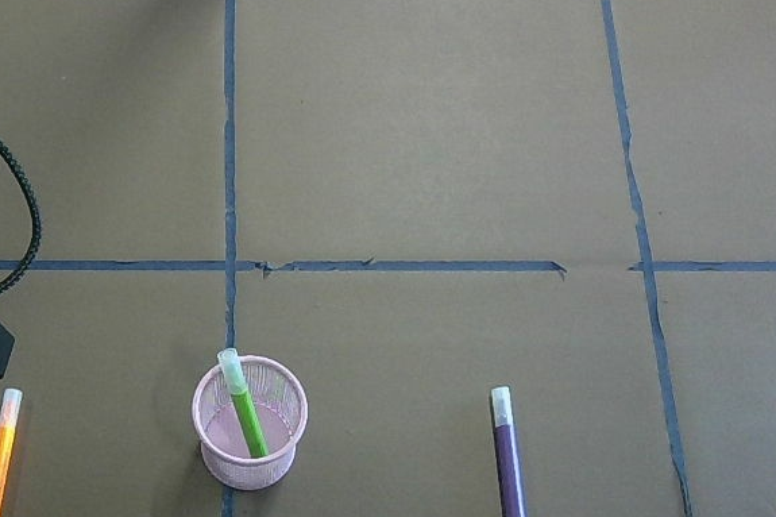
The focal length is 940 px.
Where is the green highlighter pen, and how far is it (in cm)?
(230, 363), 75.6 cm
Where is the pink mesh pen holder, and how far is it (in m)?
(278, 420), 0.832 m
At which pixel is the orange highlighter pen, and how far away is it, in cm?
(10, 408), 84.1 cm
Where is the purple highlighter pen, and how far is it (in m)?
(510, 471), 0.817 m
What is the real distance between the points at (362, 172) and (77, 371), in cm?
34.2
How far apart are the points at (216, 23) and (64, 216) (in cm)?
27.2
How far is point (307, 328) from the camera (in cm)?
87.2
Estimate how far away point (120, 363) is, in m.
0.860
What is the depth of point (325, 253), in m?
0.901
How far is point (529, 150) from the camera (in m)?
0.944
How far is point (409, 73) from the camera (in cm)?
97.9
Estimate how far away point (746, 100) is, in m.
0.972
